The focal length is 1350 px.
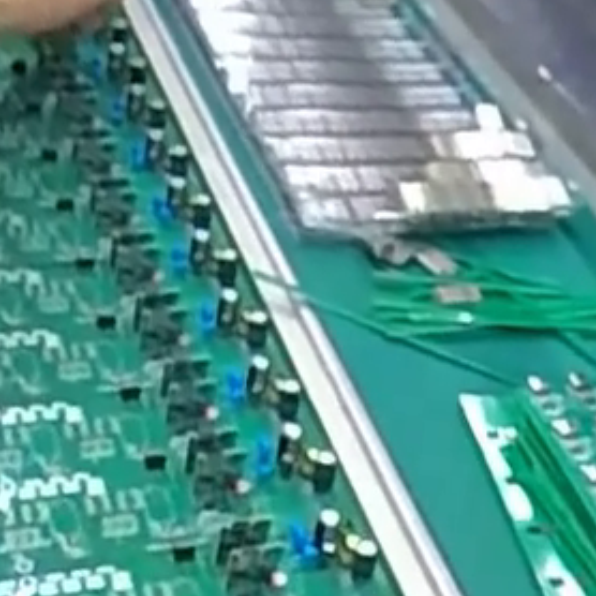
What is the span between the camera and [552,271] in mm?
689

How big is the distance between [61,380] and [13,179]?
0.163 meters

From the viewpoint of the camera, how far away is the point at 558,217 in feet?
2.343

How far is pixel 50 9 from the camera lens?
71.7 centimetres

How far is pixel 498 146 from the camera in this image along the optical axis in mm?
755

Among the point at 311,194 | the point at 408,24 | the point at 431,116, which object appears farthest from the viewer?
the point at 408,24

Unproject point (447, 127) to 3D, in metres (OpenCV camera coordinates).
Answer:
(0.085, -0.097, 0.770)

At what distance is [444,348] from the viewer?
633 mm

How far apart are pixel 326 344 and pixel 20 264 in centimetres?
15.4

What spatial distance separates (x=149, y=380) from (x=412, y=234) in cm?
16.8

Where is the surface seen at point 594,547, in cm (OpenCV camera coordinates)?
(11.6, 9.7, 52.3)

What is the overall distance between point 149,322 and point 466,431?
0.492 feet

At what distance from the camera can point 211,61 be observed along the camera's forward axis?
823mm

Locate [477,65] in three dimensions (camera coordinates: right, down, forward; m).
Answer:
(0.111, -0.144, 0.835)

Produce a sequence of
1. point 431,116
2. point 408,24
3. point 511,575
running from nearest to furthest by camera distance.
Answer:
1. point 511,575
2. point 431,116
3. point 408,24

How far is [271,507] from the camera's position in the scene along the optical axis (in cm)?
54.6

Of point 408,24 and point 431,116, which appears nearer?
point 431,116

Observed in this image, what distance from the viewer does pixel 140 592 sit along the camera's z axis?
1.665ft

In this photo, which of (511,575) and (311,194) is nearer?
(511,575)

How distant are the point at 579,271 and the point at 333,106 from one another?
187 mm

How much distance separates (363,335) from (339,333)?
0.011 m

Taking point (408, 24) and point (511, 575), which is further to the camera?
point (408, 24)

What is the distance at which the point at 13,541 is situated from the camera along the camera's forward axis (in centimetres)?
52.3
